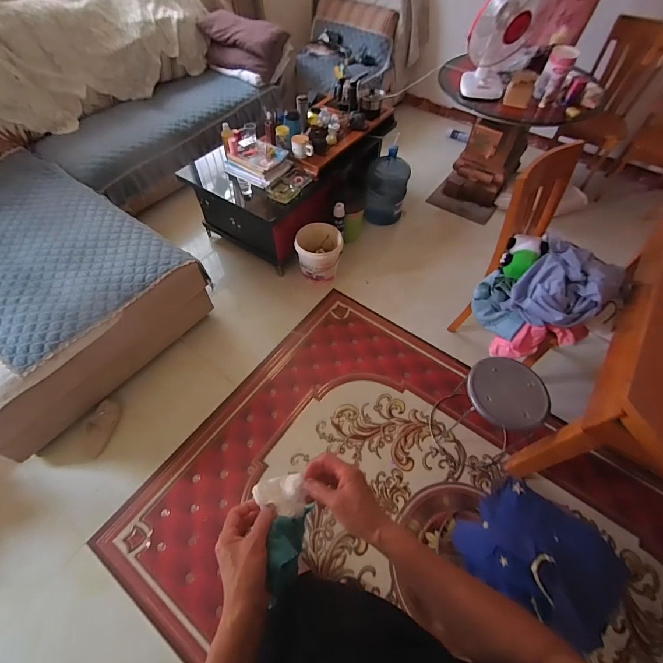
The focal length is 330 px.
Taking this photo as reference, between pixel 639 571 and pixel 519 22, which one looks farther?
pixel 519 22

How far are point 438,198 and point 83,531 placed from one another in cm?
270.9

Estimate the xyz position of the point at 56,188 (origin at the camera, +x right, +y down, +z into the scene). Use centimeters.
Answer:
(-150.9, -78.4, 179.1)

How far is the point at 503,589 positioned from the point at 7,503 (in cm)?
172.0

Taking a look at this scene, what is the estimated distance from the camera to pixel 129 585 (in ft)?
3.81

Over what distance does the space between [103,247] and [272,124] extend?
101.8 centimetres

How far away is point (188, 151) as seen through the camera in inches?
87.51

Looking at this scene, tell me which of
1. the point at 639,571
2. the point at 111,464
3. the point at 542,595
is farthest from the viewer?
the point at 111,464

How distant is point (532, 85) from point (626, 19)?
31.50 inches

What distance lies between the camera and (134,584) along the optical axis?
3.817 ft

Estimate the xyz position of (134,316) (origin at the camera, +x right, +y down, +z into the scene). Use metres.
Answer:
(-0.843, -0.066, 1.401)

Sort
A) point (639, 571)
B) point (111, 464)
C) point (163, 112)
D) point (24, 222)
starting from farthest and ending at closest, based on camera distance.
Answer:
point (163, 112), point (24, 222), point (111, 464), point (639, 571)

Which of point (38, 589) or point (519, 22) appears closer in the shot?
point (38, 589)

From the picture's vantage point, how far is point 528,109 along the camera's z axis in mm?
1733

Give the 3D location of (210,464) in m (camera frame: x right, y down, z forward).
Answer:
(-0.507, 0.555, 1.363)

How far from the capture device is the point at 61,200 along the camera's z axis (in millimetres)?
1715

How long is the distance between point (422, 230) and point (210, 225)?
1.40 meters

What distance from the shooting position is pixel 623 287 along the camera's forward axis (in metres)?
1.22

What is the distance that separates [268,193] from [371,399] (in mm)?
1145

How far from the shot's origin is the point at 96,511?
4.535 feet

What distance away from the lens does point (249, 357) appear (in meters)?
1.88

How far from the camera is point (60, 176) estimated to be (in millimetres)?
1862

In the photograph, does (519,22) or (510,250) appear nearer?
(510,250)
